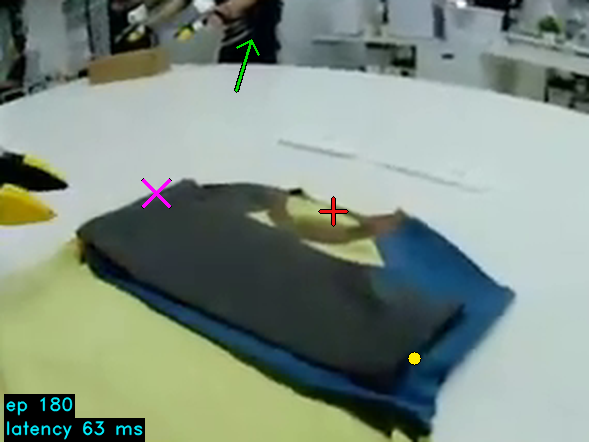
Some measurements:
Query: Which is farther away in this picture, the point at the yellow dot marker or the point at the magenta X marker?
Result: the point at the magenta X marker
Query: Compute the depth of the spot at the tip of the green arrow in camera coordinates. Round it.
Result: roughly 171 centimeters
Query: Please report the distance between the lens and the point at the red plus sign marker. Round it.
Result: roughly 40 centimeters
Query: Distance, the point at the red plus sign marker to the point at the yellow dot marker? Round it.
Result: roughly 19 centimeters
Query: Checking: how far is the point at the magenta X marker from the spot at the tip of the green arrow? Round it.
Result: roughly 144 centimeters
